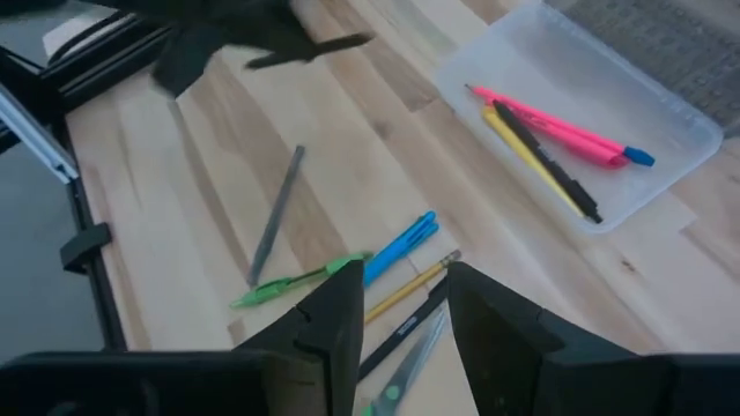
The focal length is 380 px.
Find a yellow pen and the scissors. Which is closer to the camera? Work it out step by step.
Yellow pen: at (491, 117), depth ≈ 36.4 cm
Scissors: at (412, 368), depth ≈ 30.8 cm
Depths: 30.8 < 36.4
Answer: scissors
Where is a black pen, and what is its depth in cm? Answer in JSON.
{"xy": [569, 184], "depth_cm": 32.7}
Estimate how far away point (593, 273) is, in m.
0.31
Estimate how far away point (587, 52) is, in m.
0.35
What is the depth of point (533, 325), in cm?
6.8
